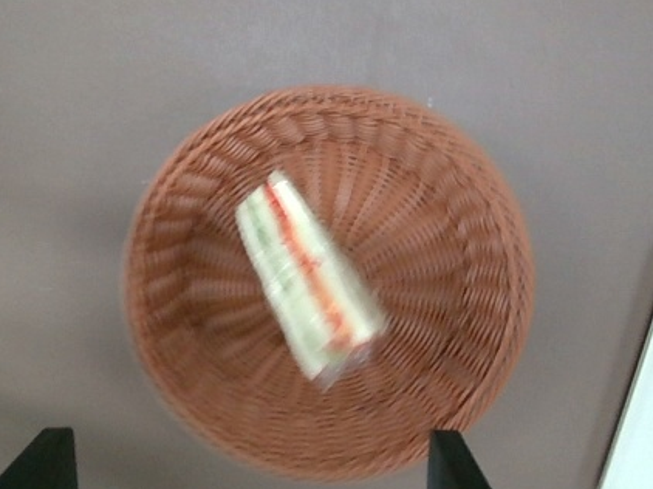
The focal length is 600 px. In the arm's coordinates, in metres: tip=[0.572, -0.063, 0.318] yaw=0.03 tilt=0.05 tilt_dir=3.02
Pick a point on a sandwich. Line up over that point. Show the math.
Sandwich: at (304, 277)
Spot straight below the gripper: (297, 272)
Gap right in the image ~ 0.004 m
Gap up in the image ~ -0.003 m
Image right, in the arm's axes = (cos(yaw), sin(yaw)) = (cos(0.03), sin(0.03)) = (1.000, 0.030)
Image up, in the arm's axes = (-sin(yaw), cos(yaw)) = (-0.030, 1.000)
Move = gap right * image right + gap up * image up = 0.004 * (1.000, 0.030) + (-0.003) * (-0.030, 1.000) = (0.004, -0.003) m
Target = tip + move = (0.572, -0.063) + (0.004, -0.003) = (0.576, -0.066) m
Length of the move = sqrt(0.004**2 + (-0.003)**2) = 0.005 m
Lined up before moving (within 0.02 m)? 0.005 < 0.02, so yes
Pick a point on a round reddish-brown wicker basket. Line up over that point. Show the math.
Round reddish-brown wicker basket: at (483, 330)
Spot straight below the gripper: (297, 272)
Gap right in the image ~ 0.135 m
Gap up in the image ~ -0.056 m
Image right, in the arm's axes = (cos(yaw), sin(yaw)) = (cos(0.03), sin(0.03)) = (1.000, 0.030)
Image up, in the arm's axes = (-sin(yaw), cos(yaw)) = (-0.030, 1.000)
Move = gap right * image right + gap up * image up = 0.135 * (1.000, 0.030) + (-0.056) * (-0.030, 1.000) = (0.137, -0.052) m
Target = tip + move = (0.572, -0.063) + (0.137, -0.052) = (0.709, -0.115) m
Length of the move = sqrt(0.137**2 + (-0.052)**2) = 0.147 m
Lined up before moving (within 0.02 m)? 0.147 >= 0.02, so no
